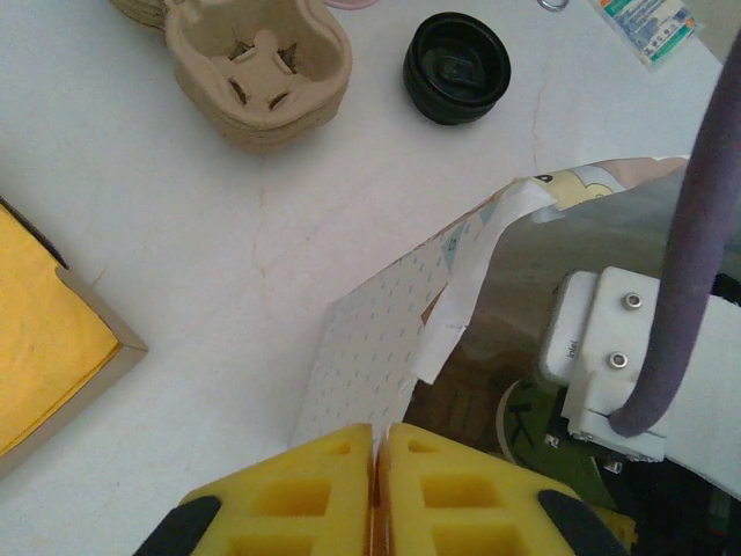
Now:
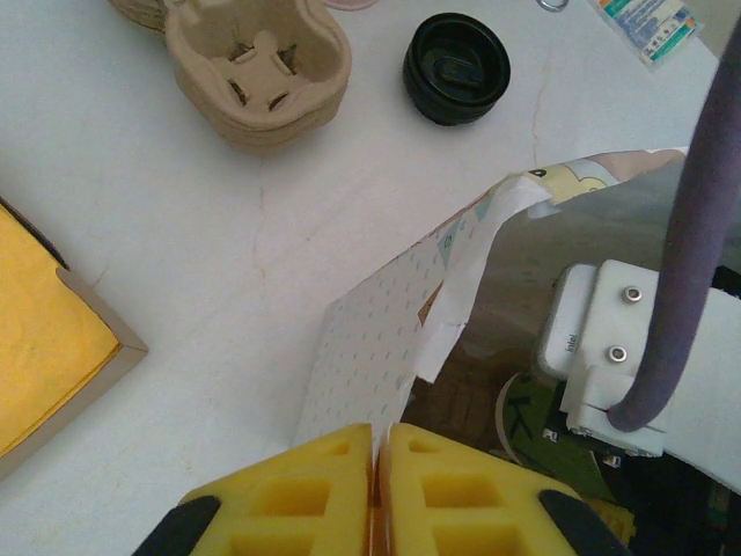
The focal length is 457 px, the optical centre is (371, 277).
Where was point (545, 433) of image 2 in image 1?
[547, 439]
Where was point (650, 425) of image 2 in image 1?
[650, 430]
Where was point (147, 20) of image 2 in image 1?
[147, 18]
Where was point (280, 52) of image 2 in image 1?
[281, 51]
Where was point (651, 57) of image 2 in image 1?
[651, 57]
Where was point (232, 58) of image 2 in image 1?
[232, 57]
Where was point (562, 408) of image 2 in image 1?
[563, 413]
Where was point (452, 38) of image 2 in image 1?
[452, 38]
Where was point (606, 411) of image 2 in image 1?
[607, 416]
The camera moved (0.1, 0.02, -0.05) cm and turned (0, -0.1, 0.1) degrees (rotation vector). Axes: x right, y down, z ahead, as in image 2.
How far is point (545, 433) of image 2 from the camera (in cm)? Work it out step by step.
In image 1: (547, 439)
Lens distortion: small
Corrected for the turn = (547, 439) rotated by (0, 0.1, -0.1) degrees = (548, 439)
Shift in y = 439 - 433 = 6 px, too small to triangulate
Depth ≈ 21.5 cm
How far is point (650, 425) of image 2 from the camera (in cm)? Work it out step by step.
In image 1: (650, 430)
Lens distortion: small
Corrected for the turn = (650, 430) rotated by (0, 0.1, -0.1) degrees = (651, 430)
Shift in y = 430 - 425 = 5 px, too small to triangulate
Depth ≈ 11.9 cm
